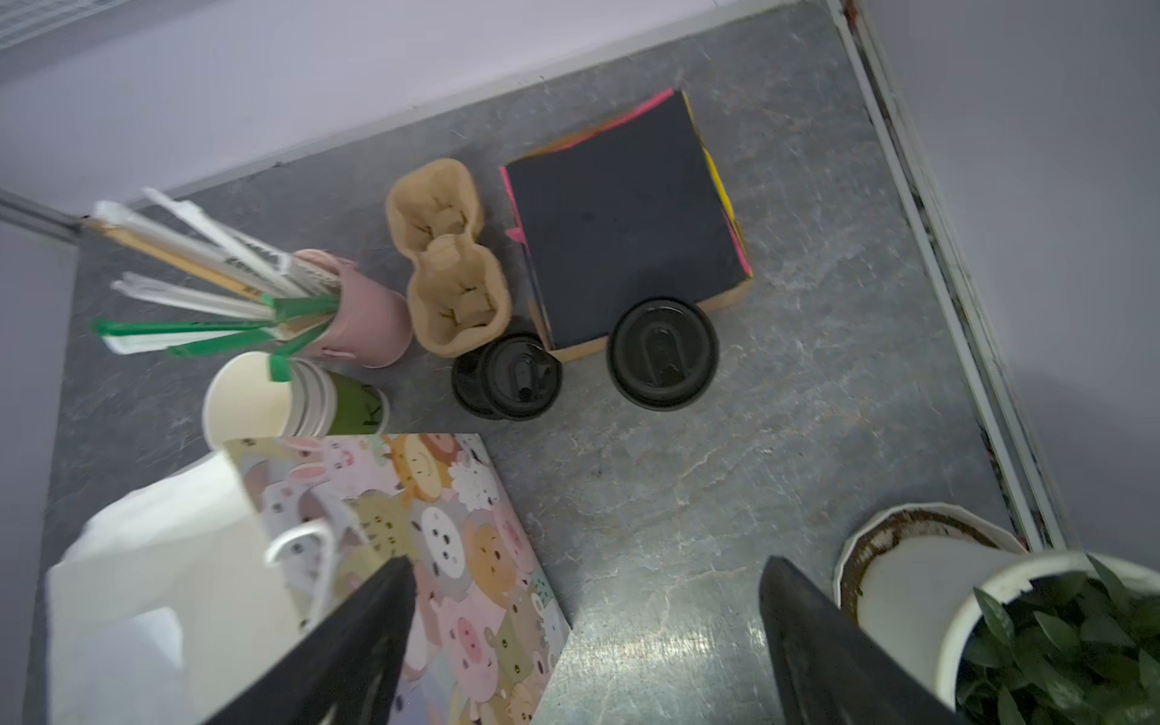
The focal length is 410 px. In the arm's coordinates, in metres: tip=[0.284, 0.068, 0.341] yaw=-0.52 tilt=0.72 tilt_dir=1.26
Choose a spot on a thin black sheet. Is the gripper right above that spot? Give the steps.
Thin black sheet: at (618, 202)
Spot straight below the gripper: (642, 487)
Gap right in the image ~ -0.014 m
Gap up in the image ~ 0.265 m
Image right, in the arm's axes = (cos(yaw), sin(yaw)) = (cos(-0.52), sin(-0.52)) = (0.868, -0.497)
Image up, in the arm's axes = (-sin(yaw), cos(yaw)) = (0.497, 0.868)
Move = gap right * image right + gap up * image up = -0.014 * (0.868, -0.497) + 0.265 * (0.497, 0.868) = (0.120, 0.237) m
Goal = tip + move = (0.284, 0.068) + (0.120, 0.237) = (0.404, 0.305) m
Length of the move = sqrt(0.120**2 + 0.237**2) = 0.266 m
Lined up (within 0.02 m)? 0.266 >= 0.02, so no
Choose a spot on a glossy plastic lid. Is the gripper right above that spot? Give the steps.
Glossy plastic lid: at (662, 343)
Spot straight below the gripper: (642, 487)
Gap right in the image ~ 0.023 m
Gap up in the image ~ 0.109 m
Image right, in the arm's axes = (cos(yaw), sin(yaw)) = (cos(-0.52), sin(-0.52)) = (0.868, -0.497)
Image up, in the arm's axes = (-sin(yaw), cos(yaw)) = (0.497, 0.868)
Move = gap right * image right + gap up * image up = 0.023 * (0.868, -0.497) + 0.109 * (0.497, 0.868) = (0.074, 0.083) m
Goal = tip + move = (0.284, 0.068) + (0.074, 0.083) = (0.358, 0.151) m
Length of the move = sqrt(0.074**2 + 0.083**2) = 0.111 m
Lined up (within 0.02 m)? 0.111 >= 0.02, so no
